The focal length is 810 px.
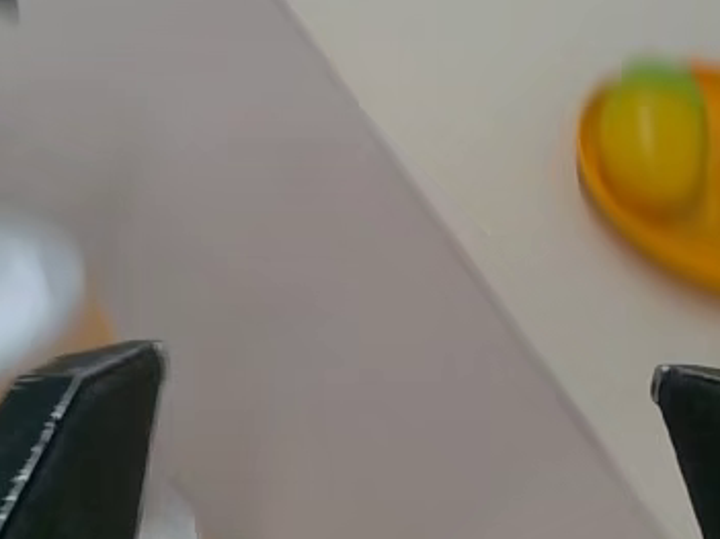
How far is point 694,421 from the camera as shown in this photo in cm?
9.2

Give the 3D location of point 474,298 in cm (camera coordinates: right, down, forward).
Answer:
(5.8, 1.5, 41.3)

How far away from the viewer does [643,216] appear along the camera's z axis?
459mm

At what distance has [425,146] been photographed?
482 millimetres

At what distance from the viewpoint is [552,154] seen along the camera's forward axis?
486mm

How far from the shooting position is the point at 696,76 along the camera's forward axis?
53.4 centimetres

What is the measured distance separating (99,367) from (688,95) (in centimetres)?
45.0

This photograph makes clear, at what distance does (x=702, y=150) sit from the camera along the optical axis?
0.468m

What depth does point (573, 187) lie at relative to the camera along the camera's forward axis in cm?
47.1

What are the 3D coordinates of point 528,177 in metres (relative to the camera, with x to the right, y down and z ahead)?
(0.096, -0.052, 0.473)

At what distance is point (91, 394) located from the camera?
75 mm

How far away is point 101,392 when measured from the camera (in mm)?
77

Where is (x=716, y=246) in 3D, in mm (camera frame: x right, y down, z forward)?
(195, -12, 449)
